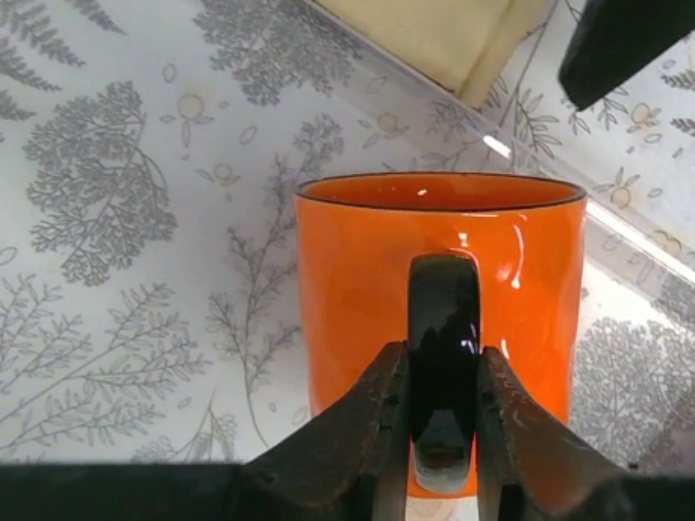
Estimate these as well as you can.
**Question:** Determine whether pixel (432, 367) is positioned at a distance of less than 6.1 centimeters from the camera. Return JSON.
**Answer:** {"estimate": false}

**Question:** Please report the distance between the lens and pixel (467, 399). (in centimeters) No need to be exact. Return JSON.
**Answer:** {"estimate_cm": 13}

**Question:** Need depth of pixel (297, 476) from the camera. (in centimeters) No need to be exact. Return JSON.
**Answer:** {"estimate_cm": 8}

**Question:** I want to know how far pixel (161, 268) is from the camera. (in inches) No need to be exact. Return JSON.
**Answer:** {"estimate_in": 10}

